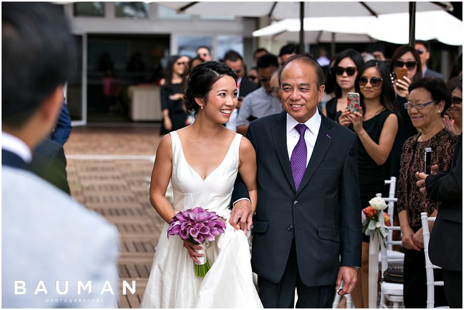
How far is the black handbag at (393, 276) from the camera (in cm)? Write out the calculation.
Edges: (382, 275), (403, 275)
Real size ≈ 12.8 cm
Size in pixels = 403 − 382 = 21 px
Focal length ≈ 700 px
Depth = focal length × real size / size in pixels = 700 × 12.8 / 21 = 426.7 cm
